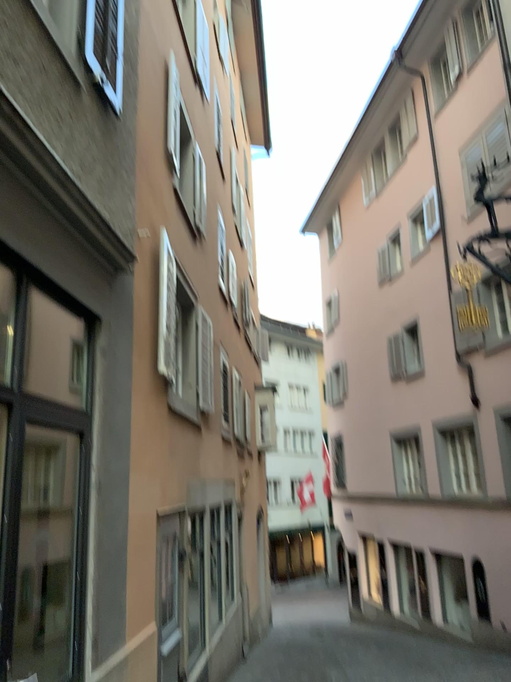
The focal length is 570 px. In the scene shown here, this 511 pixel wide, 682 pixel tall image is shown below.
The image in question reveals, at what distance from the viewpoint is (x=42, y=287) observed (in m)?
3.09

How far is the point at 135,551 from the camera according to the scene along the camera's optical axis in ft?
14.2

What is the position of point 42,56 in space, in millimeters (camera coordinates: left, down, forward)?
(1189, -1571, 3172)

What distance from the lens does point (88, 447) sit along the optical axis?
12.0ft

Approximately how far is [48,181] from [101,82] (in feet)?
4.88

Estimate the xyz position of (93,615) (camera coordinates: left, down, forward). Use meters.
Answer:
(1.01, 1.71, 3.53)

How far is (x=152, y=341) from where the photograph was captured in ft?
16.2

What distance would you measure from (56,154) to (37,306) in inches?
34.2

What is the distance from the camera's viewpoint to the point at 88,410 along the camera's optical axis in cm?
365

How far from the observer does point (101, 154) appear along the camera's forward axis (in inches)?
161

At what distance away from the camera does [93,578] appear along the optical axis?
356 cm

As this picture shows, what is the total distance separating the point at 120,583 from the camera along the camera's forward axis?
3.99 meters

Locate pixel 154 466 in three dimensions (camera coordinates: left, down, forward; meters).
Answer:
(0.87, 1.08, 4.87)

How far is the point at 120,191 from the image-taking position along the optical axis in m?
4.45
